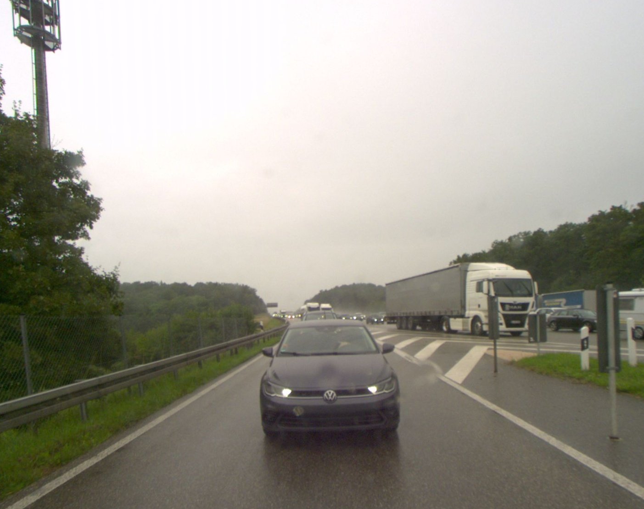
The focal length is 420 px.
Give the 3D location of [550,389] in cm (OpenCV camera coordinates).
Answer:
(441, 264, 788)

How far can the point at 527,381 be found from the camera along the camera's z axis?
28.2 feet

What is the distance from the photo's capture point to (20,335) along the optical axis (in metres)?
6.95

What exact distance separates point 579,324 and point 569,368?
1918 cm

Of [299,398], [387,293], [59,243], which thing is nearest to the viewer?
[299,398]

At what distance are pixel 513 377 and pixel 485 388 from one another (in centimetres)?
134

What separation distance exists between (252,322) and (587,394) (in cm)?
1742

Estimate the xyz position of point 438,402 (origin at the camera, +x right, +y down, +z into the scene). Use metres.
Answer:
(2.07, 2.66, 7.21)

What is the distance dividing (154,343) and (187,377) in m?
17.0

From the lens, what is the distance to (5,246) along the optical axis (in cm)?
767

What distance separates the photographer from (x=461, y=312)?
23.6m

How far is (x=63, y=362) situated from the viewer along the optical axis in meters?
7.66

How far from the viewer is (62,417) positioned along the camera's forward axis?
16.9 feet

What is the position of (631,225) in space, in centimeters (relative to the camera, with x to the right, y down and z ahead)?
(5486, -465, 7700)

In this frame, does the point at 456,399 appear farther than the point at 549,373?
No

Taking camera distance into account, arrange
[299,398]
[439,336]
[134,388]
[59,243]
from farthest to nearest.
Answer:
[439,336] > [59,243] > [134,388] > [299,398]

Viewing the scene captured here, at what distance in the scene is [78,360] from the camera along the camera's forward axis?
28.5ft

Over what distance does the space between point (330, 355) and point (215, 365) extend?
8.49m

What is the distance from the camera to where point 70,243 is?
9991 millimetres

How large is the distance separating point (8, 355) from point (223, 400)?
4197 millimetres

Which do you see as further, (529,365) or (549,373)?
(529,365)

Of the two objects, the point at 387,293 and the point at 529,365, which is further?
the point at 387,293

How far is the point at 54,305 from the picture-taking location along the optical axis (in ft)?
24.3
